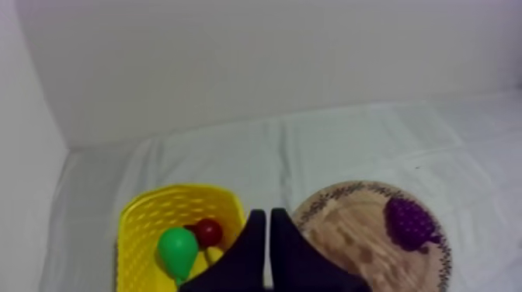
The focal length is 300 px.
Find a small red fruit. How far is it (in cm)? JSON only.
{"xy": [208, 231], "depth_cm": 48.3}
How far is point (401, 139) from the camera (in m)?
0.693
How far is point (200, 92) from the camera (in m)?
0.670
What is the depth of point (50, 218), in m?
0.513
